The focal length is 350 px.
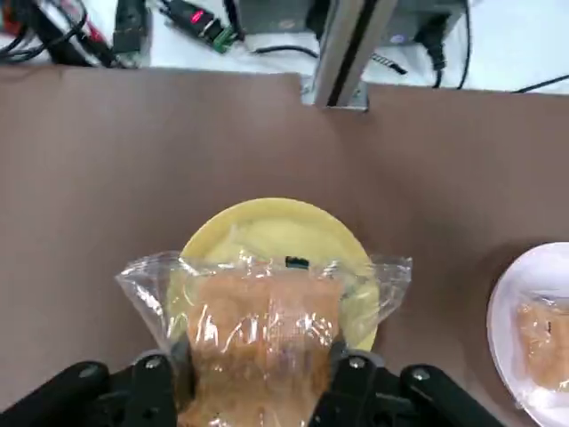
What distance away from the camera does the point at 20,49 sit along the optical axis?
0.374 m

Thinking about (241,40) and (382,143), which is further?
(241,40)

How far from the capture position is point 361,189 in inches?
14.17

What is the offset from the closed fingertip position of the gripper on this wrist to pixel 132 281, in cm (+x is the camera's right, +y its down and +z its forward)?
(-7.4, -1.7, 2.8)

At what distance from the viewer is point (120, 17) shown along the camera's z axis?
38.9cm

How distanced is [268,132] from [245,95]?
2.02 inches

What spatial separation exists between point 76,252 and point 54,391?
0.262 m

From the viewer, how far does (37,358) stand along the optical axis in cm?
28.9

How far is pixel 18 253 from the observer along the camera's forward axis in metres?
0.312

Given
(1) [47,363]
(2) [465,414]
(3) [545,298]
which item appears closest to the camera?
(2) [465,414]

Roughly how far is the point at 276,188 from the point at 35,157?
0.241 metres

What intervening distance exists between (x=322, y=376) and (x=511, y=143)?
0.390m

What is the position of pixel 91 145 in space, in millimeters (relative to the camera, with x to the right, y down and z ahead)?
(-198, -74, 348)

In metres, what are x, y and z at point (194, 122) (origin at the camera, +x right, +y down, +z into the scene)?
(-0.097, -0.102, 0.365)

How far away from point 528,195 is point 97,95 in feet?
1.572

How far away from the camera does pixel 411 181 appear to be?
36.7cm

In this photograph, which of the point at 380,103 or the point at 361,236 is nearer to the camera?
the point at 361,236

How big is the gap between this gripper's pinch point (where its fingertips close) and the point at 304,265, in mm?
41

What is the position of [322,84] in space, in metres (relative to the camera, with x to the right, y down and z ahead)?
(0.037, -0.135, 0.348)

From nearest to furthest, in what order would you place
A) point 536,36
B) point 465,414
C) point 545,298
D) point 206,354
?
point 465,414
point 206,354
point 545,298
point 536,36

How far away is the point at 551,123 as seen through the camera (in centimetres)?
40.5

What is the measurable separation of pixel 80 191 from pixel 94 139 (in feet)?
0.189

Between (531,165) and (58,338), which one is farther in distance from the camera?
(531,165)

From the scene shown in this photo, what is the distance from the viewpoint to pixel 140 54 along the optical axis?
0.392m

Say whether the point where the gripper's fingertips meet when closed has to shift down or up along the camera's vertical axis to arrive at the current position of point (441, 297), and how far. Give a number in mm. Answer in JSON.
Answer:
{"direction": "down", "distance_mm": 27}

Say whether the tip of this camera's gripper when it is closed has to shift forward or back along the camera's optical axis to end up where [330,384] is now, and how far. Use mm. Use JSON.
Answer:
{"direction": "back", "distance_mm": 60}

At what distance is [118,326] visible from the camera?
0.302 m
